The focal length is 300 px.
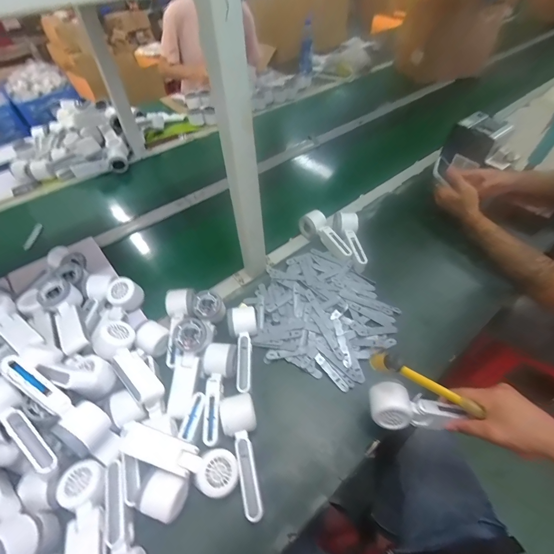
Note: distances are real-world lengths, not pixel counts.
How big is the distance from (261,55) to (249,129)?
148.3cm

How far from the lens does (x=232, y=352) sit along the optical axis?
55.1 centimetres

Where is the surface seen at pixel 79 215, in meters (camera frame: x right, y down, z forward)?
(-0.652, -0.202, 1.002)

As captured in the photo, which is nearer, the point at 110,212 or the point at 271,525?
the point at 271,525

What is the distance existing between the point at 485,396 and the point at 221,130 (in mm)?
539

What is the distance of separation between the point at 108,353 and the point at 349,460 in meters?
0.434

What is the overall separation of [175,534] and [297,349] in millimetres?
327

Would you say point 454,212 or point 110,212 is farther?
point 110,212

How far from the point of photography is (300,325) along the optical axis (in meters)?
0.607

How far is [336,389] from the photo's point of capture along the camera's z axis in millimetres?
547

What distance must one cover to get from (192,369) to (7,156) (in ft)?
3.676

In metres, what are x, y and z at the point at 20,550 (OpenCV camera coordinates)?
(-0.314, 0.335, 0.372)

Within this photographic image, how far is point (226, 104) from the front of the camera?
1.360 feet

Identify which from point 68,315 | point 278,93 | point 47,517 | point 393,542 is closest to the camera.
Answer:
point 47,517

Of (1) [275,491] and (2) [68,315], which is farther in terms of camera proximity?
(2) [68,315]

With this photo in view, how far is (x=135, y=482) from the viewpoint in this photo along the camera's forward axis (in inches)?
17.29

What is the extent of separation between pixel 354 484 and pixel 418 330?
66.8 centimetres

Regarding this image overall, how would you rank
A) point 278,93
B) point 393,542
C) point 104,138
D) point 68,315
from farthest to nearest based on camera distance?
point 278,93
point 104,138
point 393,542
point 68,315

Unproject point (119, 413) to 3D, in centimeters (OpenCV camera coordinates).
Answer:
(-25.3, 22.0, 48.8)

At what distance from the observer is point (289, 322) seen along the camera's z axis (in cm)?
61.3

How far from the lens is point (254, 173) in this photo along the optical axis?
0.508 m

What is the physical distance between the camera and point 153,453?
1.388ft

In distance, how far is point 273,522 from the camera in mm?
436
